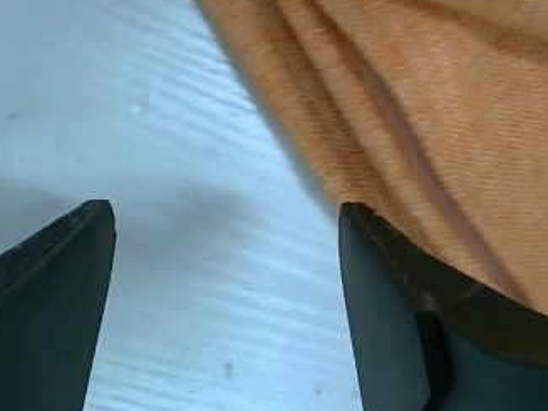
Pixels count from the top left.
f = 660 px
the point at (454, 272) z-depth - 0.103 m.
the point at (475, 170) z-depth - 0.200 m.
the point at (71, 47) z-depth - 0.166 m.
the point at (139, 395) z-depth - 0.185 m.
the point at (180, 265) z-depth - 0.184 m.
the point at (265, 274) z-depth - 0.192 m.
